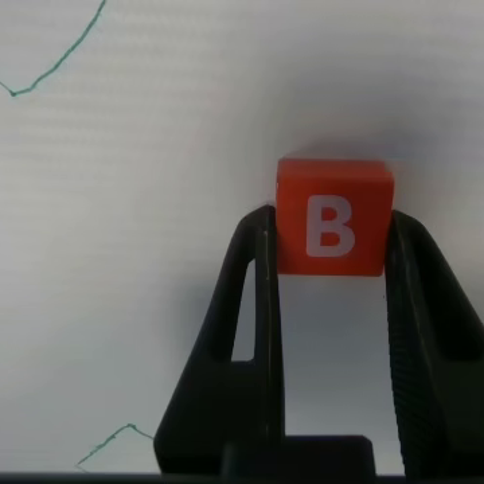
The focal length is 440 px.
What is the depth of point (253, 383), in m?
0.076
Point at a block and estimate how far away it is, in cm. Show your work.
Position in the image: (335, 192)
Opposite edges: (275, 216), (390, 218)
Size in the image = √((390 − 275)² + (218 − 216)²) = 115 px
True size ≈ 2.9 cm
Distance = focal length × true size / size in the image = 440 × 2.9 / 115 = 11.1 cm
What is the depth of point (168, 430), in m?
0.068
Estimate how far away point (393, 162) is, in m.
0.123
